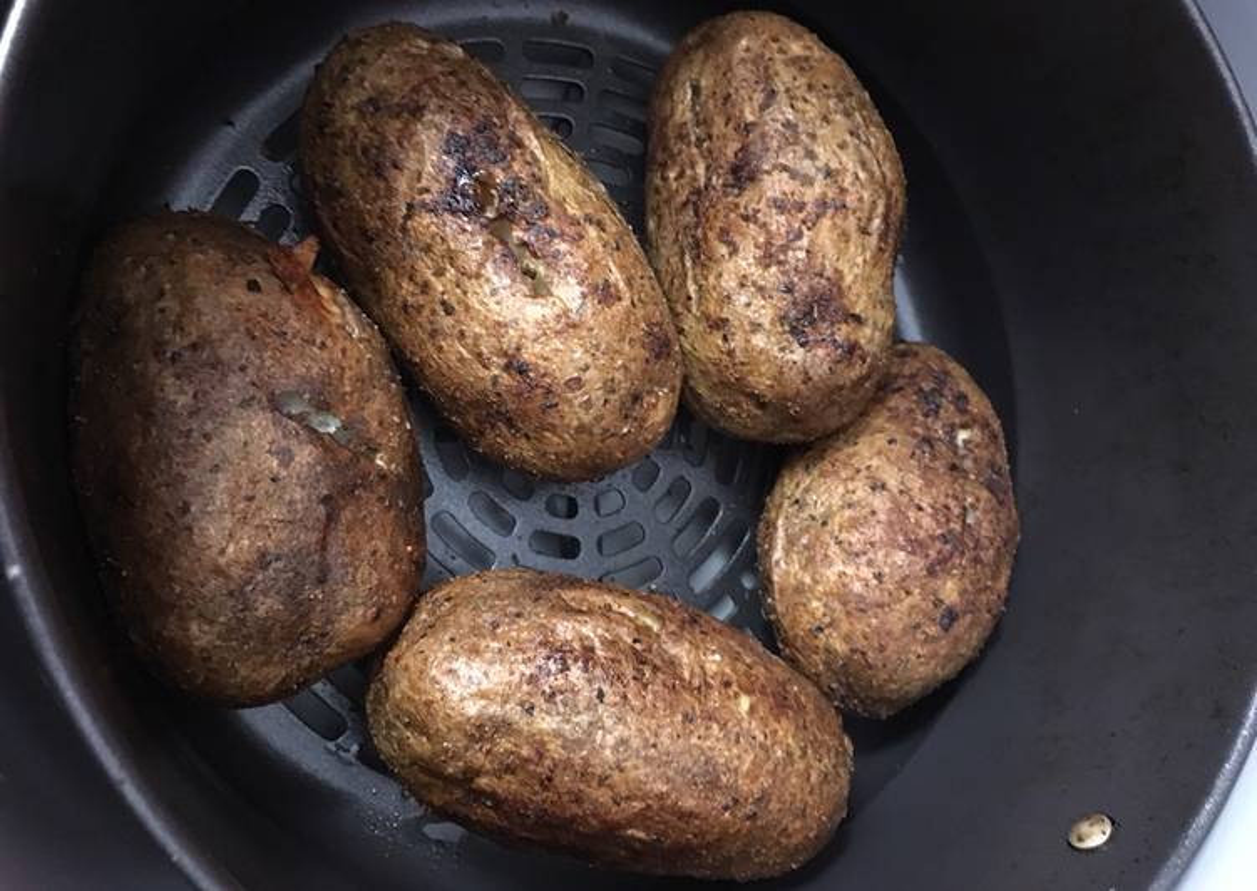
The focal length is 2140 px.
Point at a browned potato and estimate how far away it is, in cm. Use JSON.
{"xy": [240, 458], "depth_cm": 46.4}
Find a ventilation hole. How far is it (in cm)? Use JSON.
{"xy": [718, 556], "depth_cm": 57.1}
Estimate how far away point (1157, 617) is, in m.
0.529
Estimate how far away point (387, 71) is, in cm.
48.9
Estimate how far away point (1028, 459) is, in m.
0.569
